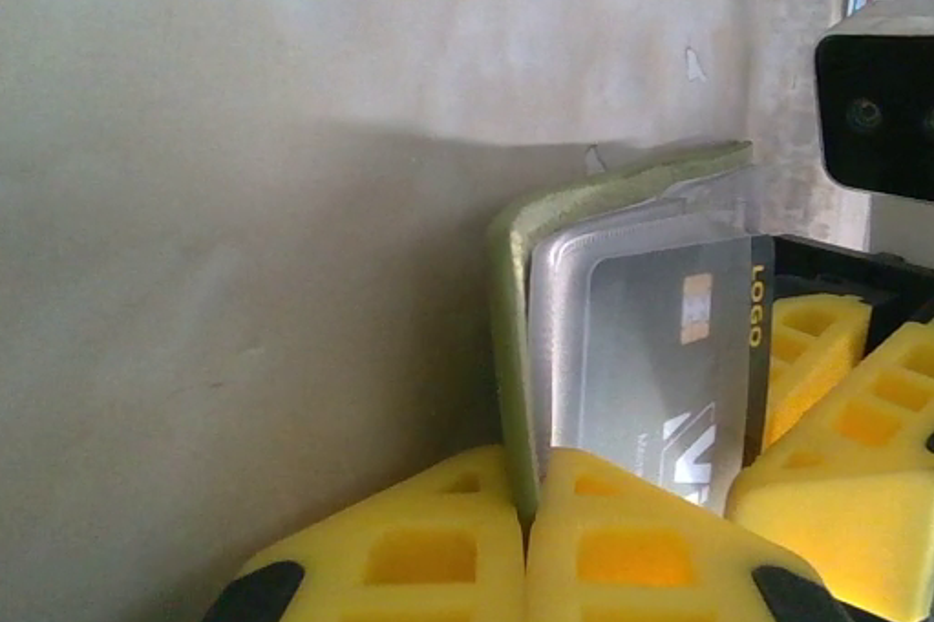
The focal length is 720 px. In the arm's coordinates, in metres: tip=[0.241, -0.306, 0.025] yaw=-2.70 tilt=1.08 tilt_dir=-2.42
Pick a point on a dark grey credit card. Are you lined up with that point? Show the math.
Dark grey credit card: pixel (669, 359)
Going straight down, the gripper lands at: (454, 467)
Error right in the image ≈ 0.023 m
Error up in the image ≈ 0.012 m
Image right, in the arm's axes = (cos(yaw), sin(yaw)) = (cos(-2.70), sin(-2.70)) = (-0.904, -0.427)
Image up, in the arm's axes = (-sin(yaw), cos(yaw)) = (0.427, -0.904)
Move = error right × image right + error up × image up = 0.023 × (-0.904, -0.427) + 0.012 × (0.427, -0.904) = (-0.016, -0.021) m
Target = tip + move = (0.241, -0.306) + (-0.016, -0.021) = (0.225, -0.327) m
Distance to move = √((-0.016)² + (-0.021)²) = 0.026 m
Lined up (within 0.02 m)? 0.026 ≥ 0.02, so no
